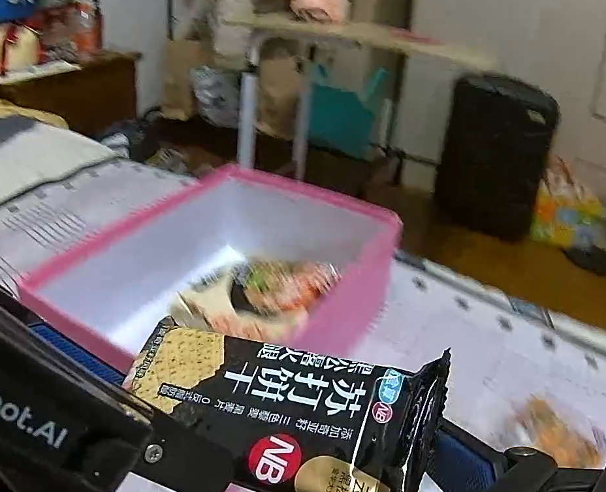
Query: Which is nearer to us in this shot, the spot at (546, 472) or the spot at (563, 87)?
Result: the spot at (546, 472)
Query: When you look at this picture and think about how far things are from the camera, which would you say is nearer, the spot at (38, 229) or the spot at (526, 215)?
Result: the spot at (38, 229)
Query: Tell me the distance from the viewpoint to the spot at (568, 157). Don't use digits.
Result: one hundred fifty-four centimetres
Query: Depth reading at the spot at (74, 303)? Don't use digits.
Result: thirty-seven centimetres
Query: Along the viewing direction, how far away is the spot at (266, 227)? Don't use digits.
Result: fifty-two centimetres
